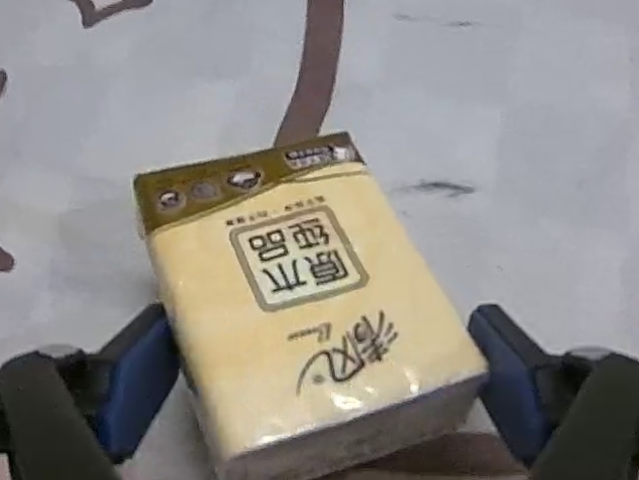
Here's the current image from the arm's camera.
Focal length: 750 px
The depth of the yellow tissue pack is 12.9 cm.
The yellow tissue pack measures 4.7 cm across.
Between the cloth at pixel x=566, y=62 and the yellow tissue pack at pixel x=315, y=313, the distance is 14.0 cm.
The camera is separated from the cloth by 23.1 cm.
